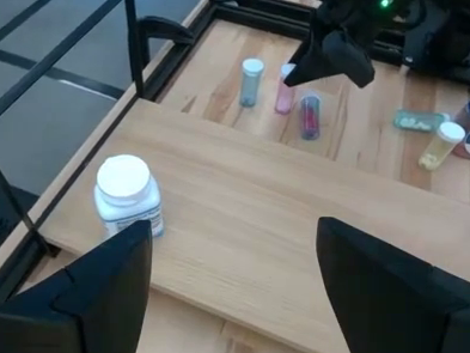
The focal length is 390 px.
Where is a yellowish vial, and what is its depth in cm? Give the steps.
Position in the image: (449, 135)
Edges: (421, 166), (457, 125)
Apparent size = √((457 - 421)² + (166 - 125)²) = 55 px
Physical size ≈ 6.4 cm
Distance from the camera = focal length · physical size / apparent size = 390 · 6.4 / 55 = 45.4 cm
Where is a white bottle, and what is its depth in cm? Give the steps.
Position in the image: (127, 193)
Edges: (94, 199), (159, 193)
Apparent size = √((159 - 94)² + (199 - 193)²) = 65 px
Physical size ≈ 4.9 cm
Distance from the camera = focal length · physical size / apparent size = 390 · 4.9 / 65 = 29.4 cm
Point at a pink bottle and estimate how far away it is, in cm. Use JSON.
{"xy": [286, 92], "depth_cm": 51.4}
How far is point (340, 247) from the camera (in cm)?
9.0
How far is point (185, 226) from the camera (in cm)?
35.8
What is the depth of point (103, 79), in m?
1.804
